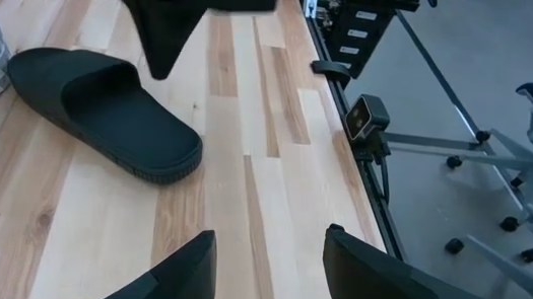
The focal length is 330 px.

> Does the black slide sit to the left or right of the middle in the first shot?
left
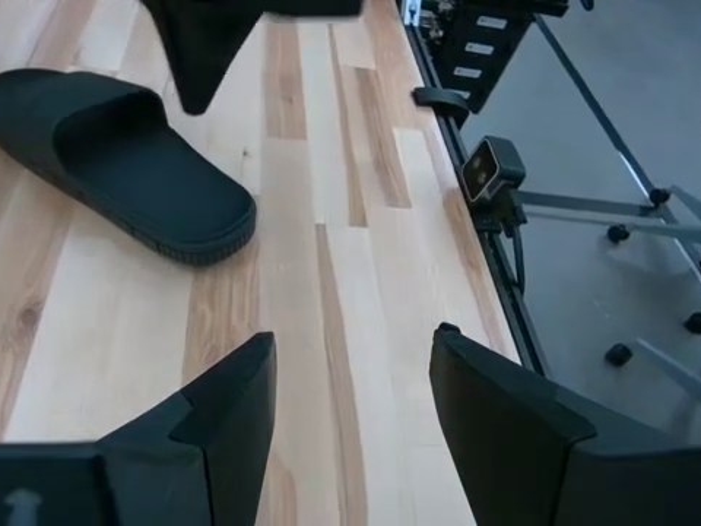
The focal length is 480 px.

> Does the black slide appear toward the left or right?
left
